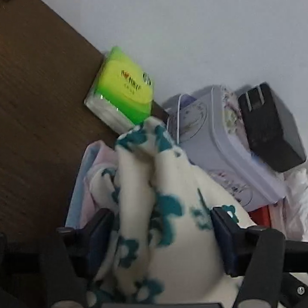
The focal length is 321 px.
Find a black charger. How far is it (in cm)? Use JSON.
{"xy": [270, 126], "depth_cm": 23.7}
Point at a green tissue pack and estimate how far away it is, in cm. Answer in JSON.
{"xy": [125, 88], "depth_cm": 22.2}
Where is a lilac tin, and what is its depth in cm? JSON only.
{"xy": [218, 139], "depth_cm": 22.8}
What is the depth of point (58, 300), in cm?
6.2
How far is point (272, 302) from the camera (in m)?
0.061
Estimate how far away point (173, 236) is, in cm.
11.4
